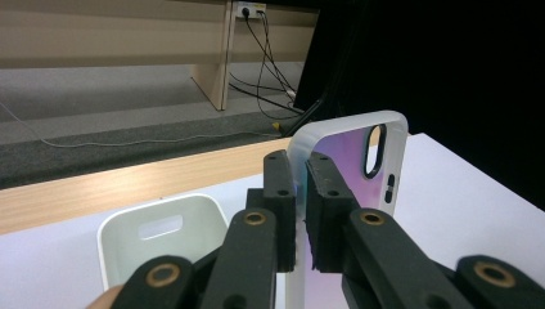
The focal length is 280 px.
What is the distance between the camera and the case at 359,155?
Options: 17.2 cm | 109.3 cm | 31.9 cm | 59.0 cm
17.2 cm

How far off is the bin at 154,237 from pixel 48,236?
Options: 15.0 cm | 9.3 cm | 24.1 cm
15.0 cm

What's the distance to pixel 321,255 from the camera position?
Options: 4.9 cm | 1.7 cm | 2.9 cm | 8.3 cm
8.3 cm

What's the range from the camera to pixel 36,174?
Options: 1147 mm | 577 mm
1147 mm

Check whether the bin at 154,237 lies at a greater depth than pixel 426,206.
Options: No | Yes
No

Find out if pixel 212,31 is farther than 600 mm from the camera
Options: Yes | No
Yes

